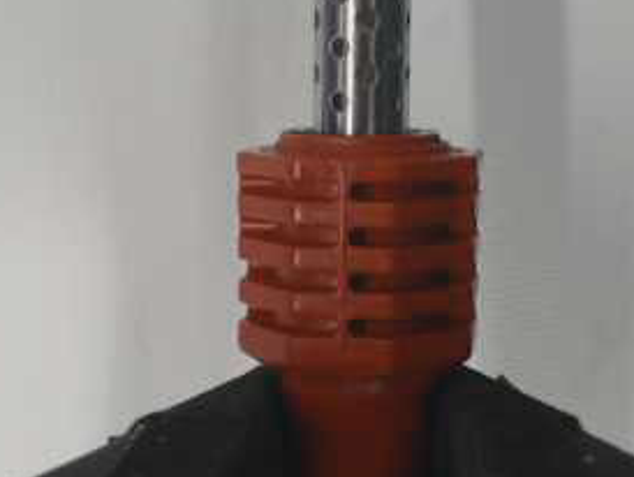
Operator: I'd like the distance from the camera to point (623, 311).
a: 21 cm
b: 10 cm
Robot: a
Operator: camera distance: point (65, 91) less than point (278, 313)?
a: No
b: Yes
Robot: a
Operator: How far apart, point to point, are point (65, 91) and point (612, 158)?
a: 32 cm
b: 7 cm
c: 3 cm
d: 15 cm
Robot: b
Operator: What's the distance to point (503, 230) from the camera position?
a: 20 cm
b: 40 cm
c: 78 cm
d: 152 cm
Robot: a
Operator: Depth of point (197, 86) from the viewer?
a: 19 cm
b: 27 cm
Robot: a
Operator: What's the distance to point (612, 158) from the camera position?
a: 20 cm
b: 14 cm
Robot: a
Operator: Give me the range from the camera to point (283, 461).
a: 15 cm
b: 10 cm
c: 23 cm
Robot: a
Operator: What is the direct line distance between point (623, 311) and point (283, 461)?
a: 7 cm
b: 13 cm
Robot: a
